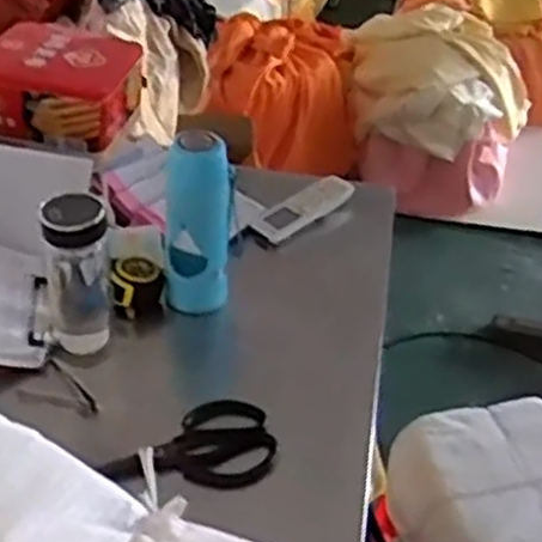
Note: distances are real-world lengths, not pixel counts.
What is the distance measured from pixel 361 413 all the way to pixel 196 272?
25.9 cm

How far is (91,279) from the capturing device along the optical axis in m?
0.93

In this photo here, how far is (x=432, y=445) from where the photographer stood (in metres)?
1.36

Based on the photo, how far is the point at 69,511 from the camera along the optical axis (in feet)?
2.06

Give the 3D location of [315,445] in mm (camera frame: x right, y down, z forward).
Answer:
(53, 206, 1084)

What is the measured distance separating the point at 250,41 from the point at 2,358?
155.6 centimetres

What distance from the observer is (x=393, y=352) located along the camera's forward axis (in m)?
2.14

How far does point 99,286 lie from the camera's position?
95.9cm

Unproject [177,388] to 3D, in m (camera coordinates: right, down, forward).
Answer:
(-0.104, 0.131, 1.026)

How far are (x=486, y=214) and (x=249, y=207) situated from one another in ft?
4.84

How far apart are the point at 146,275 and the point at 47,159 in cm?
17.9

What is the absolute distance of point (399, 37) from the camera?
256.8 cm

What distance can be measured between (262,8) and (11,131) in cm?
172.7

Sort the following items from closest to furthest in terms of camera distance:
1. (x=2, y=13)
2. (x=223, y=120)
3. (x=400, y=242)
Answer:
(x=2, y=13) < (x=223, y=120) < (x=400, y=242)

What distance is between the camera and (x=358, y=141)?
256.8cm

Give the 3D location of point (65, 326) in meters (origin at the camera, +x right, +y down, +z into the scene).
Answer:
(-0.220, 0.058, 0.978)

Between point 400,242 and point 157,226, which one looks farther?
point 400,242

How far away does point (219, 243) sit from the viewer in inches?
40.26

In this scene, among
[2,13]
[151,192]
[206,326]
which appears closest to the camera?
[206,326]

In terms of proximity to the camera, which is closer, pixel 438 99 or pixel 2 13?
pixel 2 13

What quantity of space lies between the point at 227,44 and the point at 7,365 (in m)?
1.57

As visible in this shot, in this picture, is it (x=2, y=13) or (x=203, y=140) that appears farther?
(x=2, y=13)

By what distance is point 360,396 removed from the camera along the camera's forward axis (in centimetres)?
107.8
